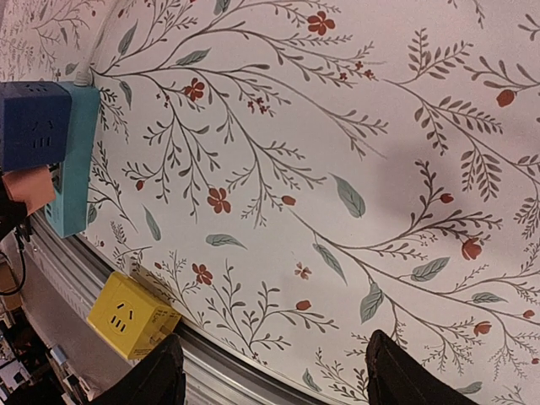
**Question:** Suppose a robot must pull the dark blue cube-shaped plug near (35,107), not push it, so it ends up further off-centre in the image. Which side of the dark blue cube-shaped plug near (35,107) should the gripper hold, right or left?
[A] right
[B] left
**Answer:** B

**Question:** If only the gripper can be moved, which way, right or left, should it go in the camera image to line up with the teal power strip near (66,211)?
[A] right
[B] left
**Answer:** B

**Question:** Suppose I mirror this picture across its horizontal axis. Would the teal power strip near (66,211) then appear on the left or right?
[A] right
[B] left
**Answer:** B

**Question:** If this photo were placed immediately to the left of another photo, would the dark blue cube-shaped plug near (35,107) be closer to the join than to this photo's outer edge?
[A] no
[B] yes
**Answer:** A

